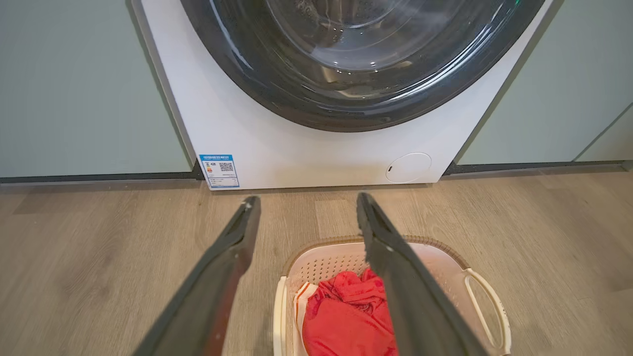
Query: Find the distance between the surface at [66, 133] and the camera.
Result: 17.3 inches.
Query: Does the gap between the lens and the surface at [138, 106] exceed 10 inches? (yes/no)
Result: Yes.
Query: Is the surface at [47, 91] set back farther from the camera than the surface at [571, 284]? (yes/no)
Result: No.
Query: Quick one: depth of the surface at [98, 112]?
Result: 16.4 inches.
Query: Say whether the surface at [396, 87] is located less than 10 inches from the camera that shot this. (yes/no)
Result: No.
